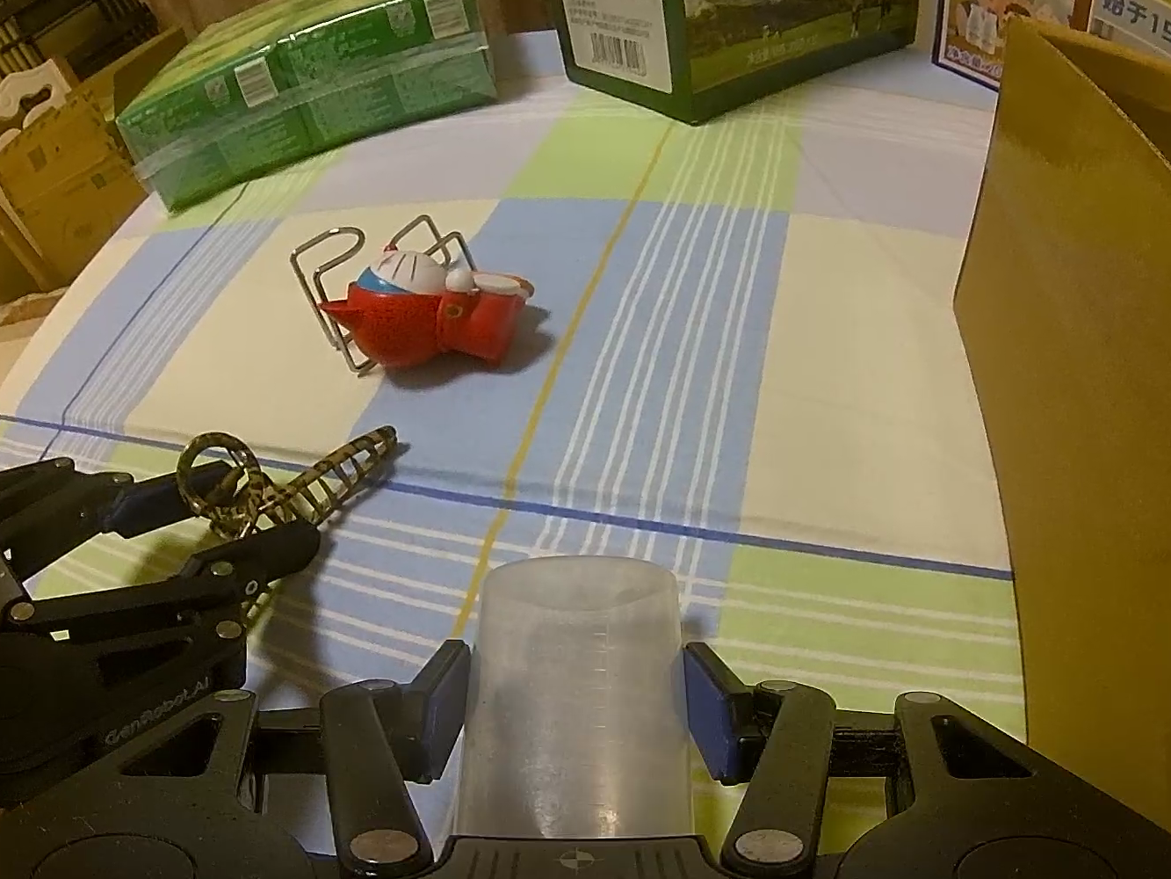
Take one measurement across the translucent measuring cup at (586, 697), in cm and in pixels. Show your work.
Physical size ~ 4.2 cm
Edge pixels: (469, 697), (683, 697)
Size in pixels = 683 - 469 = 214 px
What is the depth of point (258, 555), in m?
0.19
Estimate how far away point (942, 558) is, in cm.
18.0
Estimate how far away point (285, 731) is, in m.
0.09
